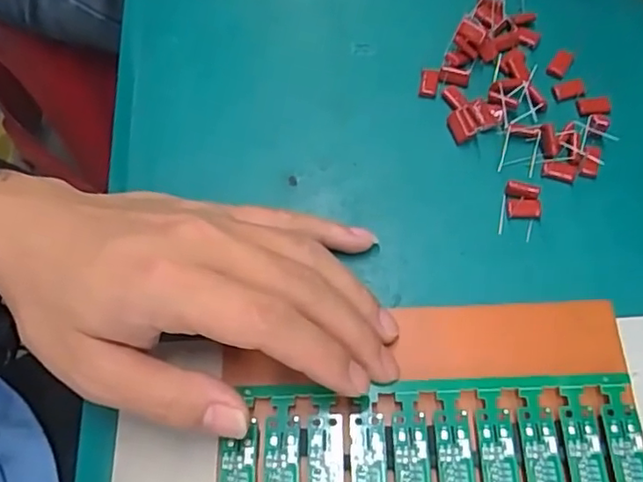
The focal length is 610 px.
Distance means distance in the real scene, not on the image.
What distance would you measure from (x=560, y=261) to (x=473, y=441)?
9.4 cm

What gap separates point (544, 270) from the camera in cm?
27.9

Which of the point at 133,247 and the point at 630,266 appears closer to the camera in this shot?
the point at 133,247

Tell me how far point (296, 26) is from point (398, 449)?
0.768 feet

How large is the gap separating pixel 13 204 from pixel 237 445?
0.452ft

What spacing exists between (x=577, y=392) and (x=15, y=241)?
236 millimetres

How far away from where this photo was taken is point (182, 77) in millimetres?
343

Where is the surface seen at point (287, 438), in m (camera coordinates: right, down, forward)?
(-0.013, 0.078, 0.246)

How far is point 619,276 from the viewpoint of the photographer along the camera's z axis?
275 mm

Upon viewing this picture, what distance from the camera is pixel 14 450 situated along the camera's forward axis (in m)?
0.428

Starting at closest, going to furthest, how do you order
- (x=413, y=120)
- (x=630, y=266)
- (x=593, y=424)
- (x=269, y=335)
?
1. (x=269, y=335)
2. (x=593, y=424)
3. (x=630, y=266)
4. (x=413, y=120)

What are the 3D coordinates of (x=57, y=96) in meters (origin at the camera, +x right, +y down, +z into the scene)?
(-0.343, -0.189, 0.811)

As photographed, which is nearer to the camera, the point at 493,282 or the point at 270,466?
the point at 270,466

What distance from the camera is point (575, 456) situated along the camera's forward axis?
0.777 feet

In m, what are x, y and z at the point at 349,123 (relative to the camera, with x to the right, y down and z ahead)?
(0.015, -0.063, 0.326)

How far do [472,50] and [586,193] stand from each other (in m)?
0.096

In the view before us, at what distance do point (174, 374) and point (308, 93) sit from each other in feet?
0.565

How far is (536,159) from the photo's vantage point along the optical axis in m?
0.303

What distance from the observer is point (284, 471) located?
23.9cm

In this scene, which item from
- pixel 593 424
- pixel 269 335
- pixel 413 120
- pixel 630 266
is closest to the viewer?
pixel 269 335

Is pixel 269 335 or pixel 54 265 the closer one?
pixel 269 335

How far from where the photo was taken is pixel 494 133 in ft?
1.007

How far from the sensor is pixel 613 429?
24.0 cm
